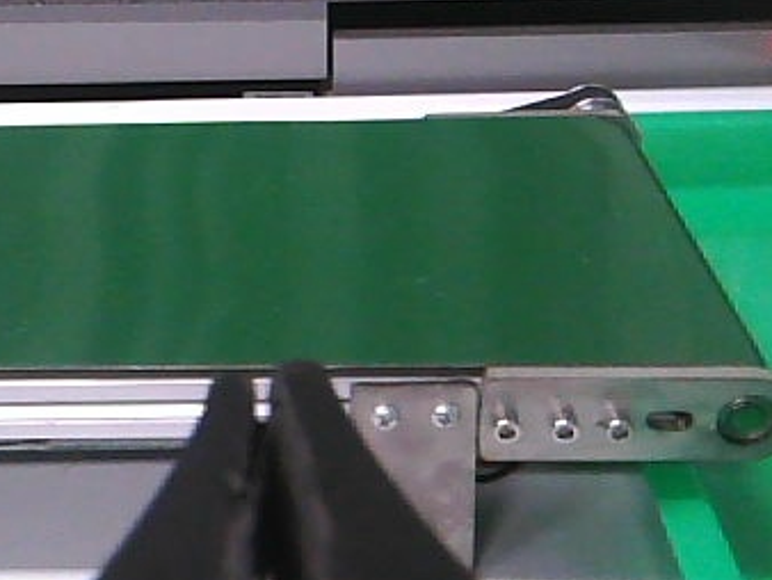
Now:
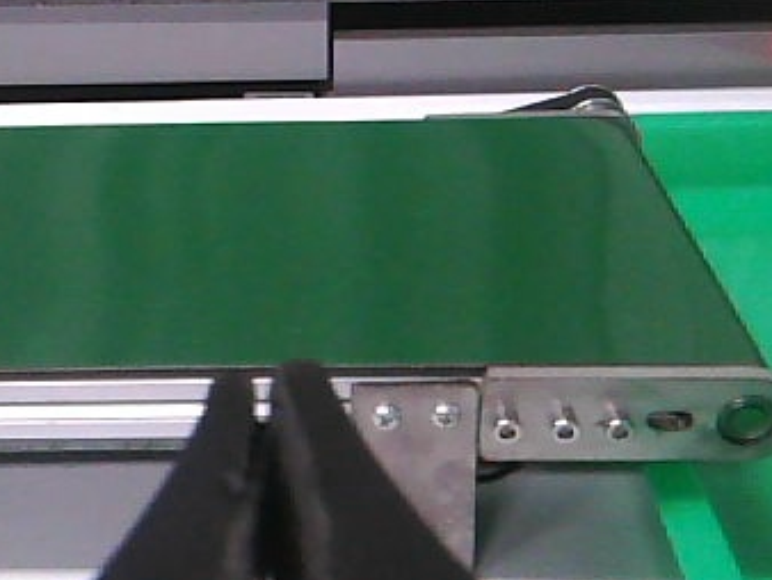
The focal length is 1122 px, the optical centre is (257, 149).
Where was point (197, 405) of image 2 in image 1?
[197, 405]
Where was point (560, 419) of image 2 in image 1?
[560, 419]
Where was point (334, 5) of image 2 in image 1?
[333, 4]
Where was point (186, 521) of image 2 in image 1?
on the gripper
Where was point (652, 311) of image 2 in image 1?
[652, 311]
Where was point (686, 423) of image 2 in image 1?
[686, 423]
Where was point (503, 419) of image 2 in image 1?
[502, 419]
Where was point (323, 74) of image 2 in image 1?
[322, 73]
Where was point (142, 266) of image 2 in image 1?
[141, 265]
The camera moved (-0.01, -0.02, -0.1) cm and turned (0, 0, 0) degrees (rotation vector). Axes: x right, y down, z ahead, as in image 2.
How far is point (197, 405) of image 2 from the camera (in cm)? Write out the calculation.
Same point in image 1: (197, 405)
Lens distortion: small
Without the rotation = (197, 405) rotated by (0, 0, 0) degrees = (197, 405)
Disparity in x = 197 - 197 = 0 px, too small to triangulate
Depth: about 30.0 cm
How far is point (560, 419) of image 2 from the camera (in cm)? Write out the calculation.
Same point in image 1: (560, 419)
Lens distortion: small
Without the rotation = (560, 419) rotated by (0, 0, 0) degrees = (560, 419)
Disparity in x = 560 - 560 = 0 px, too small to triangulate
Depth: about 29.2 cm
